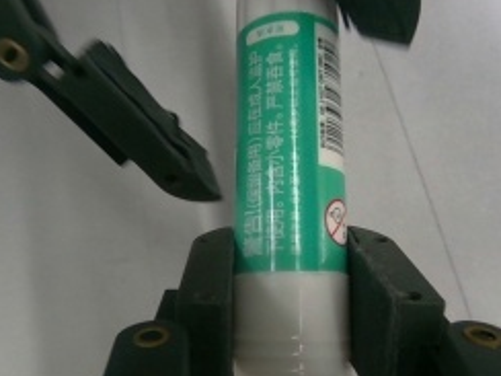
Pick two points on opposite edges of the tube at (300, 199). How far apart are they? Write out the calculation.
Actual size ≈ 1.9 cm
Edges: (237, 199), (343, 199)
Size in pixels = 343 - 237 = 106 px
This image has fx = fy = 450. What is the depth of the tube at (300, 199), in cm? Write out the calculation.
Depth = focal length × actual size / size in pixels = 450 × 1.9 / 106 = 8.1 cm
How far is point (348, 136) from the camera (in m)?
0.150
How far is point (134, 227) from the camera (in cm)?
14.9
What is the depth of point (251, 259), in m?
0.079
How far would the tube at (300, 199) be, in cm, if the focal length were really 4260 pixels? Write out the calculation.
Depth = focal length × actual size / size in pixels = 4260 × 1.9 / 106 = 76.4 cm
